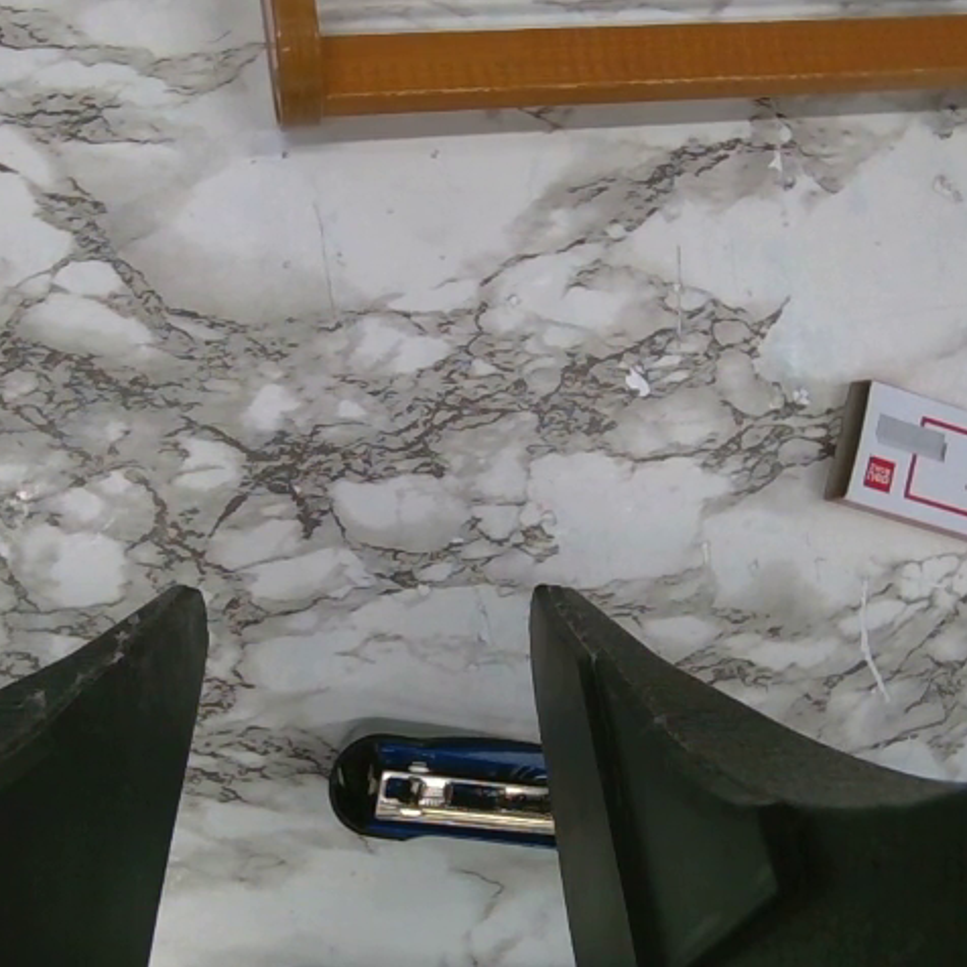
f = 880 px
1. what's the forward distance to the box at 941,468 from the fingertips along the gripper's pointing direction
Approximately 4.0 in.
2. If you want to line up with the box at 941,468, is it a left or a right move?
Right.
